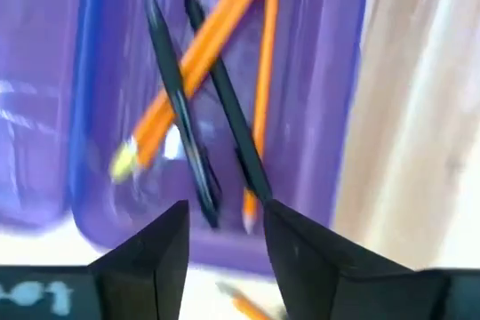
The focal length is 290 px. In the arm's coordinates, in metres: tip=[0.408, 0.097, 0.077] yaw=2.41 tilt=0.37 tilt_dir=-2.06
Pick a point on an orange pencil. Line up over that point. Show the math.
Orange pencil: at (251, 196)
Where the gripper would land: (229, 193)
Error right in the picture ≈ 0.013 m
Error up in the picture ≈ -0.001 m
Picture right, in the arm's axes = (cos(yaw), sin(yaw)) = (cos(2.41), sin(2.41)) = (-0.744, 0.668)
Picture up, in the arm's axes = (-sin(yaw), cos(yaw)) = (-0.668, -0.744)
Move = error right · picture right + error up · picture up = 0.013 · (-0.744, 0.668) + (-0.001) · (-0.668, -0.744) = (-0.009, 0.009) m
Goal = tip + move = (0.408, 0.097) + (-0.009, 0.009) = (0.399, 0.106) m
Distance to move = √((-0.009)² + 0.009²) = 0.013 m
Lined up before moving (within 0.02 m)? 0.013 < 0.02, so yes
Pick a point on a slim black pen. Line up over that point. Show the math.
Slim black pen: at (207, 186)
Where the gripper would land: (229, 193)
Error right in the picture ≈ -0.014 m
Error up in the picture ≈ 0.005 m
Picture right, in the arm's axes = (cos(yaw), sin(yaw)) = (cos(2.41), sin(2.41)) = (-0.744, 0.668)
Picture up, in the arm's axes = (-sin(yaw), cos(yaw)) = (-0.668, -0.744)
Move = error right · picture right + error up · picture up = -0.014 · (-0.744, 0.668) + 0.005 · (-0.668, -0.744) = (0.007, -0.013) m
Goal = tip + move = (0.408, 0.097) + (0.007, -0.013) = (0.415, 0.084) m
Distance to move = √(0.007² + (-0.013)²) = 0.015 m
Lined up before moving (within 0.02 m)? 0.015 < 0.02, so yes
